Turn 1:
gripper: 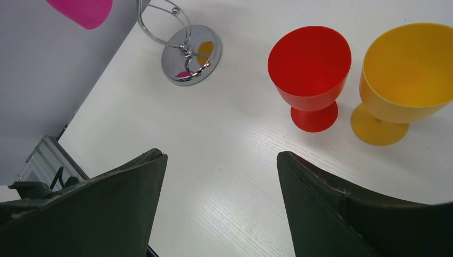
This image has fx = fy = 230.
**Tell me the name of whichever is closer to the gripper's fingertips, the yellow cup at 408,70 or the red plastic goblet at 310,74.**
red plastic goblet

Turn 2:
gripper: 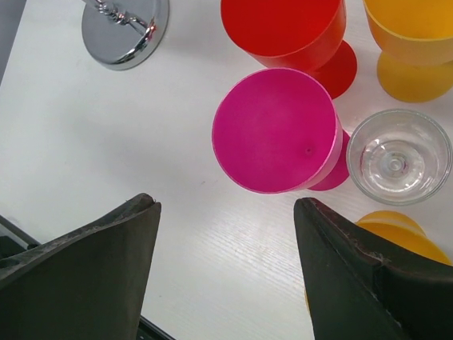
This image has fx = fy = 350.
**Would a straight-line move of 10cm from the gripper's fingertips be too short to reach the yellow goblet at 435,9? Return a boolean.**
true

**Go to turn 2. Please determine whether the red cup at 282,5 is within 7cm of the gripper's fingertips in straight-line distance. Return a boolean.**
false

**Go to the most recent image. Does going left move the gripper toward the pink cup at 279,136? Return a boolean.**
false

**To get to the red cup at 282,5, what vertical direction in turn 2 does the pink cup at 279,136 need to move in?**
up

